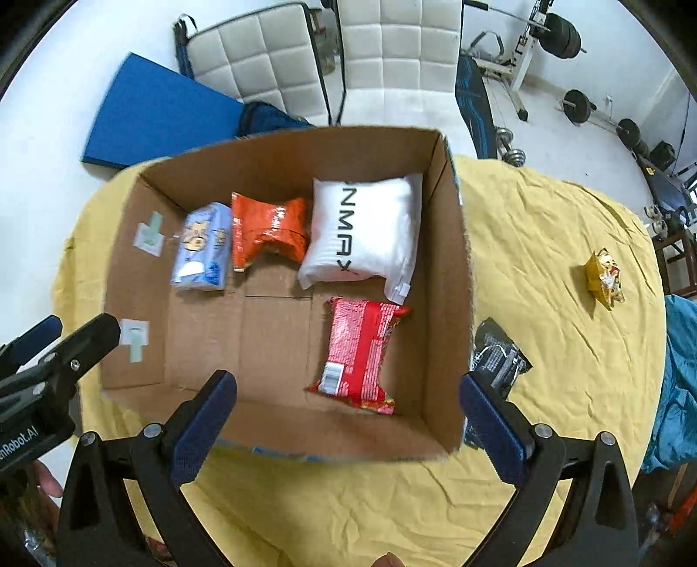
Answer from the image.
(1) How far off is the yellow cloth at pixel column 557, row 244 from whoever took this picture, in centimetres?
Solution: Its depth is about 26.5 cm.
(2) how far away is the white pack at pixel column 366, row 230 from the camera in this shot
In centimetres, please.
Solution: The camera is 22.0 cm from the white pack at pixel column 366, row 230.
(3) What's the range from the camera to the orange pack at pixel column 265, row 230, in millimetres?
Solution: About 253 mm.
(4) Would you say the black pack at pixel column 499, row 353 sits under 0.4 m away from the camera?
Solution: Yes.
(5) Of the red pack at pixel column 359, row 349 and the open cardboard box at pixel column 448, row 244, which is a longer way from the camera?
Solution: the red pack
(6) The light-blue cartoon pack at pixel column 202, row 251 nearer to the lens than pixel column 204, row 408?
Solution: No.
